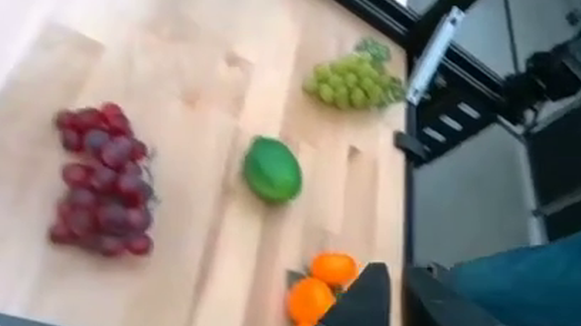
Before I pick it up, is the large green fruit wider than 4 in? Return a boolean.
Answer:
false
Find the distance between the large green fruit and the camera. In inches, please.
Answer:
17 in.
